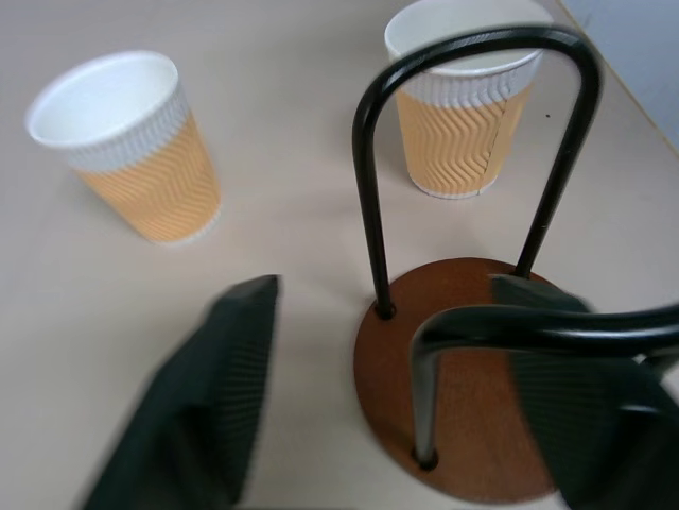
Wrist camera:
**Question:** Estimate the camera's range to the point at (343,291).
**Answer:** around 8.5 in

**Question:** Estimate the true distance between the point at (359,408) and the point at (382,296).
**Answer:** around 1.9 in

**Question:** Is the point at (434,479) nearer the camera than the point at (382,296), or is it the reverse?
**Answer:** the point at (434,479)

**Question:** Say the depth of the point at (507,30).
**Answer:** around 3.9 in

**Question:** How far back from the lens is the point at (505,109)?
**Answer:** around 7.5 in

